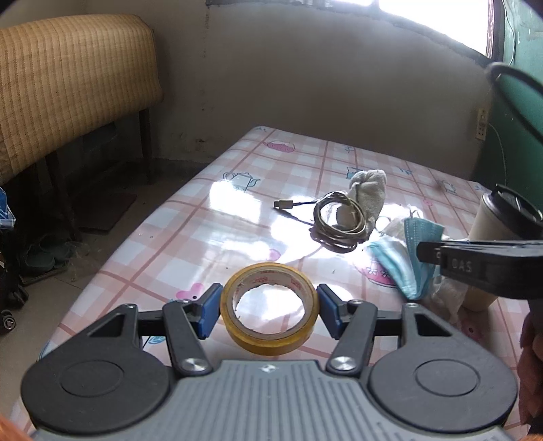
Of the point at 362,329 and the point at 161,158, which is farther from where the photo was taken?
the point at 161,158

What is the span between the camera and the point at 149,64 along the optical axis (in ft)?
2.414

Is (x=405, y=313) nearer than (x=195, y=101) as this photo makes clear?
Yes

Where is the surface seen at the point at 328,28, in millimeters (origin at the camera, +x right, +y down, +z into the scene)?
(235, -836, 773)

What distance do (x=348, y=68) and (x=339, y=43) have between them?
0.116m

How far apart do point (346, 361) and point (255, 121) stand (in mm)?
1134

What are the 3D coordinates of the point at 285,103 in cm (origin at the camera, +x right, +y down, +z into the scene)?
(6.1, -55.4, 99.6)

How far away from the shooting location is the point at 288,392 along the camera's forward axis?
0.052 m

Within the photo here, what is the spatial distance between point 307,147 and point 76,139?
67.9 cm

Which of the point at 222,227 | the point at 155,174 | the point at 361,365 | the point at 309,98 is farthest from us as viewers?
the point at 155,174

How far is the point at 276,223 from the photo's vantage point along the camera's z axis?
0.287 m

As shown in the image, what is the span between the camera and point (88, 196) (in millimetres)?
1001

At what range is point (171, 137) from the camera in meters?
1.137

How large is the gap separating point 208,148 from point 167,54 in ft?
1.722

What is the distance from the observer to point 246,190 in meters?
0.334

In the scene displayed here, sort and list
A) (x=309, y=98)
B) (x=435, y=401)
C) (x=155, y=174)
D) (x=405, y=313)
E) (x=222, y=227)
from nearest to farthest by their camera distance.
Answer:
(x=435, y=401) < (x=405, y=313) < (x=222, y=227) < (x=309, y=98) < (x=155, y=174)

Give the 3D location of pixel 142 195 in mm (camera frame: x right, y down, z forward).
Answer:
(-594, -166, 1056)

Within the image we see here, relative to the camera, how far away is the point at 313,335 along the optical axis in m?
0.180

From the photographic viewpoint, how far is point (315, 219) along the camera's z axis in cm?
28.7

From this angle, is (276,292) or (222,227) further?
(222,227)

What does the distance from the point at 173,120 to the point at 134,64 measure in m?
0.416

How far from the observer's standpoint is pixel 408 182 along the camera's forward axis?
43.3cm

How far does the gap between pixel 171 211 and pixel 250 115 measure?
91.2 centimetres
